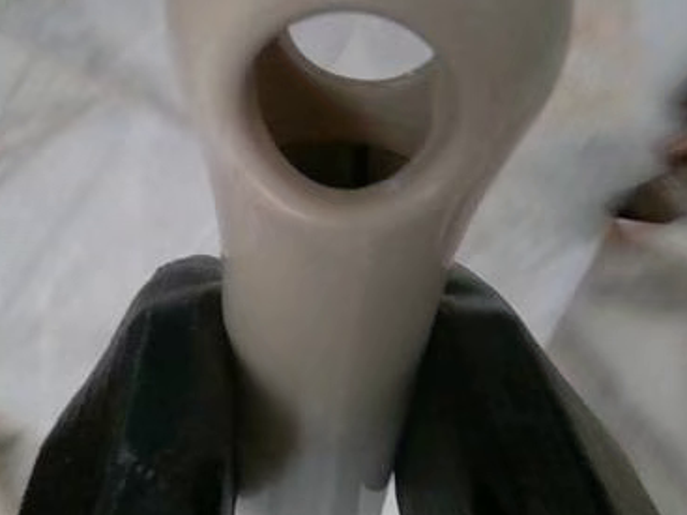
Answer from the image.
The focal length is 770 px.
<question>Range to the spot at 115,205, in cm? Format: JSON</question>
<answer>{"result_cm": 79.5}</answer>
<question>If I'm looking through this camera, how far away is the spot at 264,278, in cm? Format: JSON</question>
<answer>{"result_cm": 6.6}</answer>
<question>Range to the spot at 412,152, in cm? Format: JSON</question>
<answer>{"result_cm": 6.4}</answer>
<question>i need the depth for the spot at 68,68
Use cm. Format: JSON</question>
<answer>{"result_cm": 83.8}</answer>
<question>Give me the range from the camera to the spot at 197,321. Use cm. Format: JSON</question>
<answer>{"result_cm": 7.3}</answer>
